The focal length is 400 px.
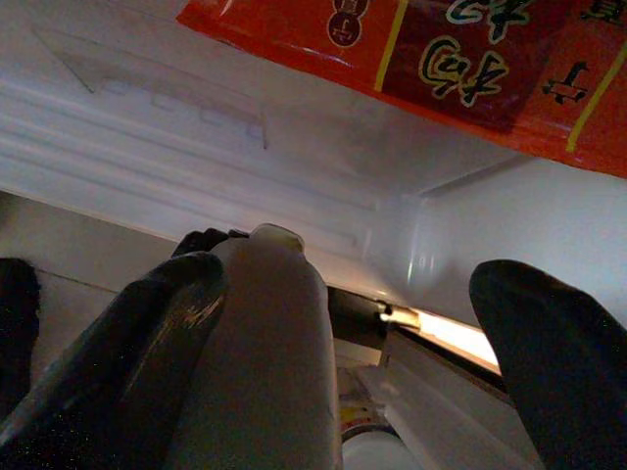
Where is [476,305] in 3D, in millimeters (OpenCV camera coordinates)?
(41, 19, 101)

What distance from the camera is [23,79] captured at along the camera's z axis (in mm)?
345

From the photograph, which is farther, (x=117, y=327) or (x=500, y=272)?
(x=500, y=272)

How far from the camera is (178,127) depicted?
35.9cm

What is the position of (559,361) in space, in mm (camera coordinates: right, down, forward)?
(43, 23, 69)

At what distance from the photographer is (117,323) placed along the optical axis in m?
0.06

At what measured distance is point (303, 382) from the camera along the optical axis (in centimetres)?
9.5

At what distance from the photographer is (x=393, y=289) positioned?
1.384 feet

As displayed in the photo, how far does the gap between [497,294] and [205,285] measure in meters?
0.07

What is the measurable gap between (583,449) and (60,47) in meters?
0.43

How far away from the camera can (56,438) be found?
0.172 feet

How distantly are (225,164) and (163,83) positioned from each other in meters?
0.09

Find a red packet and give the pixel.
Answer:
(441, 59)

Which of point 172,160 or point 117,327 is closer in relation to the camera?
point 117,327

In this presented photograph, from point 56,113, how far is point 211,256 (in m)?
0.34

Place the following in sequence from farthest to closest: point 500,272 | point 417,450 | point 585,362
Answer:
point 417,450, point 500,272, point 585,362

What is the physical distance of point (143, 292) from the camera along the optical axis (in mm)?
70

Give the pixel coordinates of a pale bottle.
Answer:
[265,362]

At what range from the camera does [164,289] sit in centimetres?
7.3
